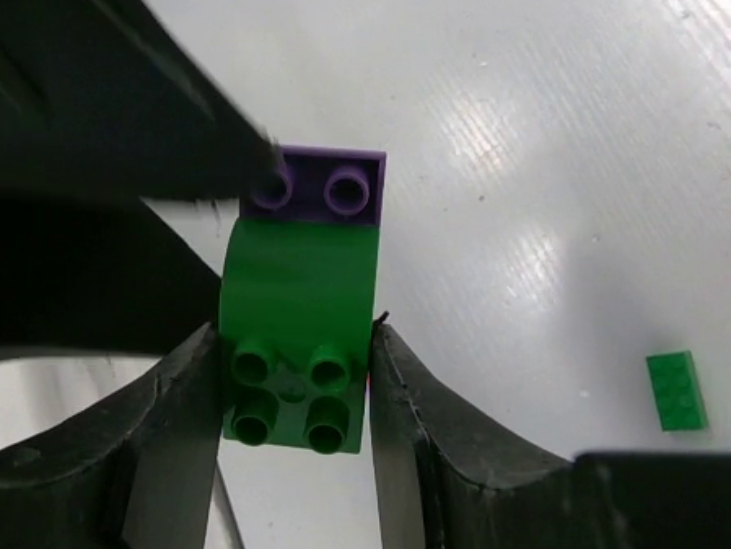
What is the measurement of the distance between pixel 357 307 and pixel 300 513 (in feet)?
1.08

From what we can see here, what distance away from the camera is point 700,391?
27.6 centimetres

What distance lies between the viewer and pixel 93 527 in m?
0.06

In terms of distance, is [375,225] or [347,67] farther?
[347,67]

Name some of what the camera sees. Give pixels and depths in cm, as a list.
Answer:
- green lego (297, 342): 13.2 cm
- purple lego (329, 186): 13.1 cm

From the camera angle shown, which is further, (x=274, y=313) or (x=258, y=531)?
(x=258, y=531)

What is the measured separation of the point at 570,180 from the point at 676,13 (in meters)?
0.08

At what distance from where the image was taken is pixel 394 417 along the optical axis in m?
0.10

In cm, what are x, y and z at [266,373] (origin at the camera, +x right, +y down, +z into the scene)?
(-2.1, 2.0, 13.2)

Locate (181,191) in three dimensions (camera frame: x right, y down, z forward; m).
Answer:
(-0.027, -0.012, 0.091)

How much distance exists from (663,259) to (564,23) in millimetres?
124

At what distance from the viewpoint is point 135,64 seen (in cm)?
9.6

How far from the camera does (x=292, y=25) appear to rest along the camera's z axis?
43.6 cm

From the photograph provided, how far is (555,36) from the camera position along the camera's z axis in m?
0.32

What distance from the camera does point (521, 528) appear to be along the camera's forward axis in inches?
1.86

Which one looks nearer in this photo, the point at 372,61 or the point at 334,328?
the point at 334,328

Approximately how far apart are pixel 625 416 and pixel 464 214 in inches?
4.98

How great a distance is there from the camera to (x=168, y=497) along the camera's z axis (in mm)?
93
